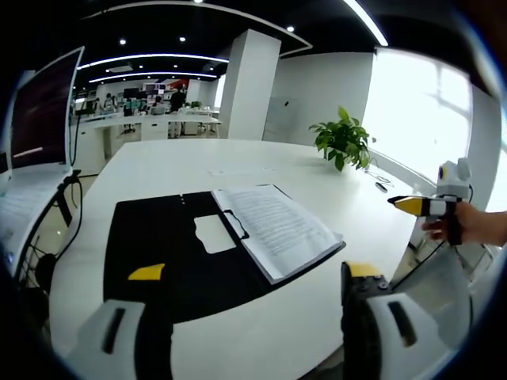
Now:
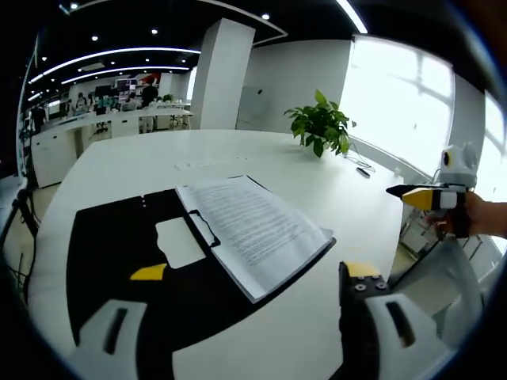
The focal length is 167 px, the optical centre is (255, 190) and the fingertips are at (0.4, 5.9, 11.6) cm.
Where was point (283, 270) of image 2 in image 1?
[298, 261]
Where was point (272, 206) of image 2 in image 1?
[293, 211]
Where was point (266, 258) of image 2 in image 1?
[285, 251]
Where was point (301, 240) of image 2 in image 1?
[316, 240]
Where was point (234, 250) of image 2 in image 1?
[260, 243]
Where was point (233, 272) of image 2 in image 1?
[258, 259]
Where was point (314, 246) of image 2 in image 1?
[325, 246]
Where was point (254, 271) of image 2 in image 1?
[275, 260]
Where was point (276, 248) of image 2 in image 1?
[294, 244]
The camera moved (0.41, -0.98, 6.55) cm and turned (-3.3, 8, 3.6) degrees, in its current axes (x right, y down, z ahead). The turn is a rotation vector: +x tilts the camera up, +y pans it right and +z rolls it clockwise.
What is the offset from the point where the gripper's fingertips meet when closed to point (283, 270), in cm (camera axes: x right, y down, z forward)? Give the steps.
In image 1: (298, 261)
Lens distortion: small
Corrected for the turn = (298, 261) rotated by (3.3, -8, -3.6) degrees = (277, 246)
Parallax in y = 246 - 270 = -24 px
Pixels from centre = 246 - 190 = 56 px
Depth = (focal length * move down - pixels from centre * move ahead) / parallax = (167 * (-0.98) - 56 * 6.55) / (-24) = (-163.66 - 366.8) / (-24) = -530.46 / (-24) = 22.1 cm
Right of the camera ~ 4.1 cm
Down from the camera ~ 11.7 cm
Offset = (right, down, depth) - fingertips = (4.1, 11.7, 22.1) - (0.4, 5.9, 11.6) = (3.7, 5.8, 10.5) cm
Would closing now pinch that exact spot? no
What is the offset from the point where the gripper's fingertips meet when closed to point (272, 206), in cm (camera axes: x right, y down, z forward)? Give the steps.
In image 1: (293, 211)
Lens distortion: small
Corrected for the turn = (293, 211) rotated by (3.3, -8, -3.6) degrees = (270, 199)
Parallax in y = 199 - 206 = -7 px, too small to triangulate
Estimated depth ~ 36.8 cm
Right of the camera ~ 3.9 cm
Down from the camera ~ 3.6 cm
Offset = (right, down, depth) - fingertips = (3.9, 3.6, 36.8) - (0.4, 5.9, 11.6) = (3.5, -2.3, 25.2) cm
Would closing now pinch that exact spot? no
